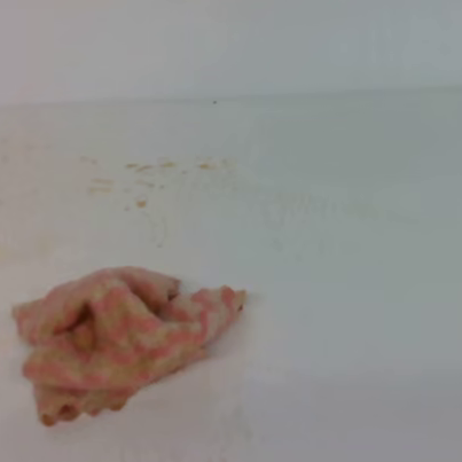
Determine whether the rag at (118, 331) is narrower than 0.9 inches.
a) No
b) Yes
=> a) No
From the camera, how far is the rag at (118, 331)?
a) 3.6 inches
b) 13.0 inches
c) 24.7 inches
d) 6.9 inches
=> b) 13.0 inches
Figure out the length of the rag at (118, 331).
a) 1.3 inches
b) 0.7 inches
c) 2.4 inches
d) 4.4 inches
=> d) 4.4 inches
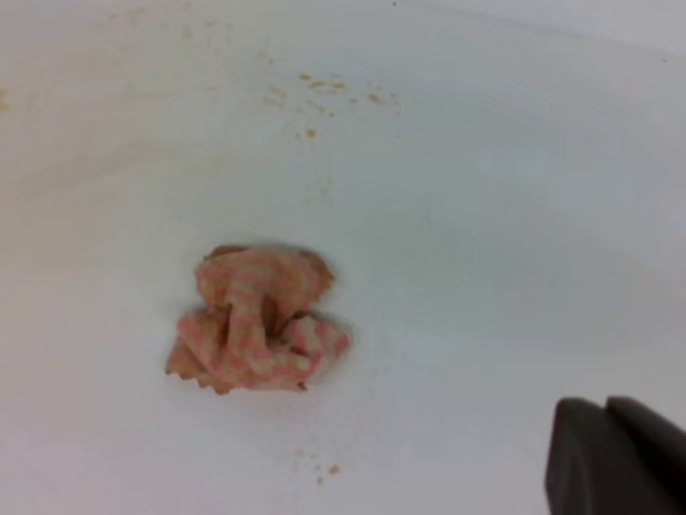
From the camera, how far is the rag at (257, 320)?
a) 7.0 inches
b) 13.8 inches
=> b) 13.8 inches
